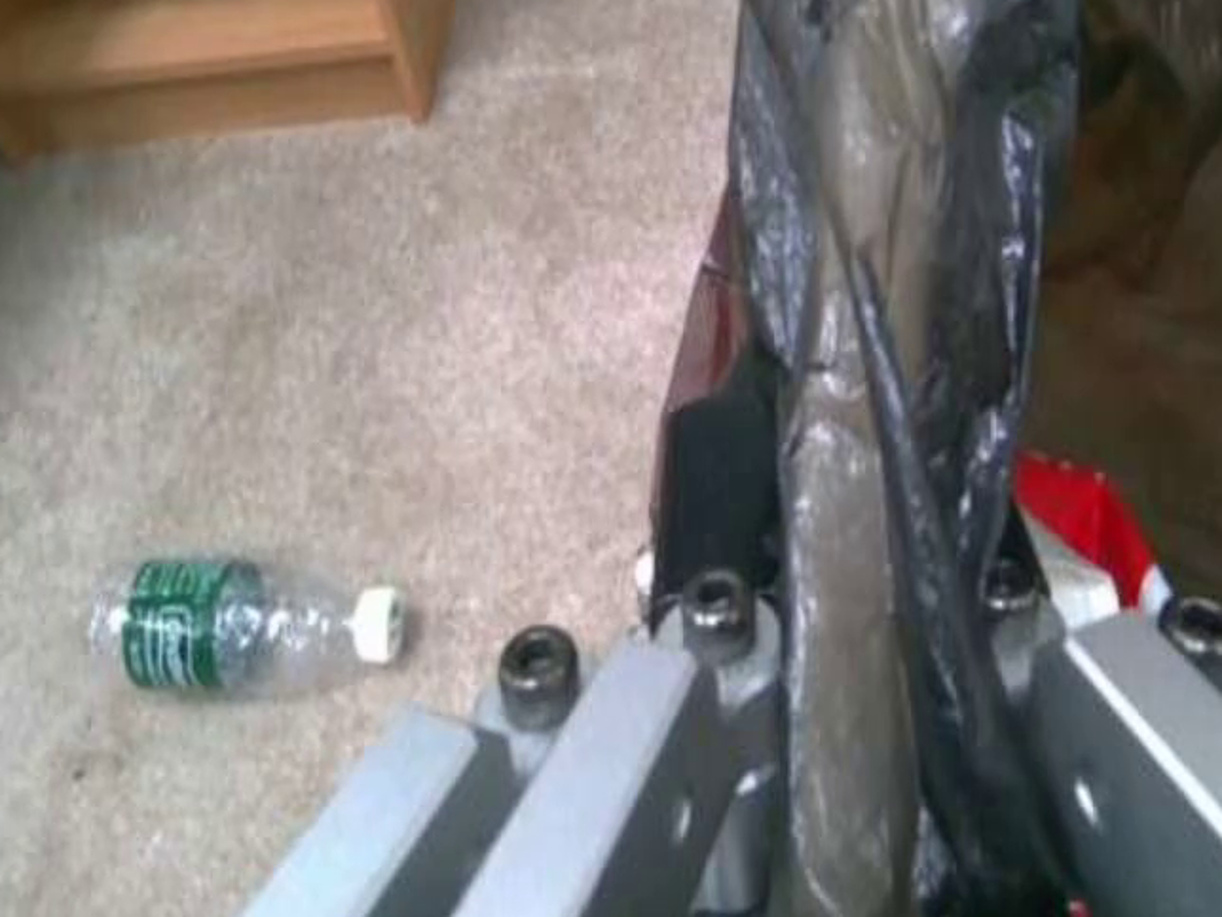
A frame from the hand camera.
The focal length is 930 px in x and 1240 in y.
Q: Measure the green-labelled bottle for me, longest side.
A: Approximately 20.4 cm.
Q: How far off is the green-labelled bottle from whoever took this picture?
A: Approximately 58.0 cm.
